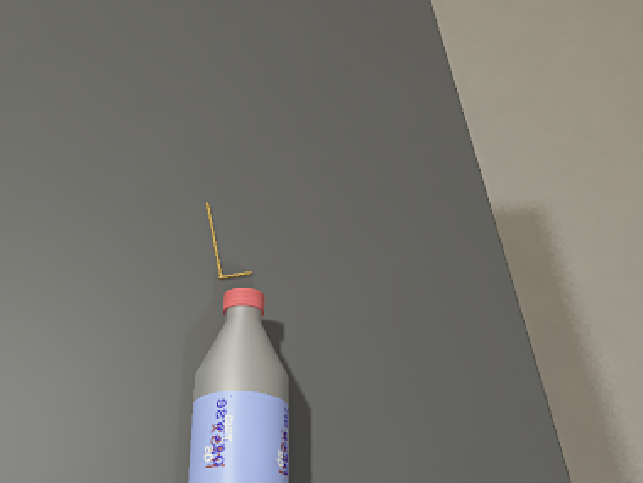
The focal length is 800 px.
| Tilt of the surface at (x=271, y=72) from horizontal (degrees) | 0 degrees |
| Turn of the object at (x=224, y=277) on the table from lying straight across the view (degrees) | 77 degrees |
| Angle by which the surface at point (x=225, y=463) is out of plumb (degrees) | 74 degrees |
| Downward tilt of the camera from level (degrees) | 60 degrees |
